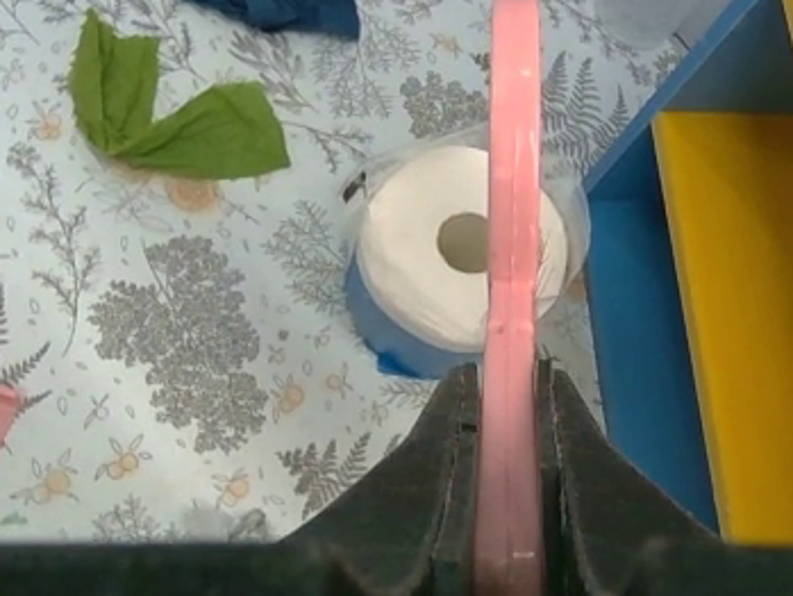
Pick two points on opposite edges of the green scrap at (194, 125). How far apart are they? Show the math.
Physical span ≈ 14.2 cm
Opposite edges: (69, 72), (288, 166)
Apparent span = √((288 − 69)² + (166 − 72)²) = 238 px
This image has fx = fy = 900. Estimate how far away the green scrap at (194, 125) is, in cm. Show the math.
Depth = focal length × physical span / apparent span = 900 × 14.2 / 238 = 53.7 cm
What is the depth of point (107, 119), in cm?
53.6
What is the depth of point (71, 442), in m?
0.487
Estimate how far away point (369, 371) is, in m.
0.542
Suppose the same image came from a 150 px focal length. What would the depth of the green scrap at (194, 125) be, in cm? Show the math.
Depth = focal length × physical span / apparent span = 150 × 14.2 / 238 = 8.9 cm
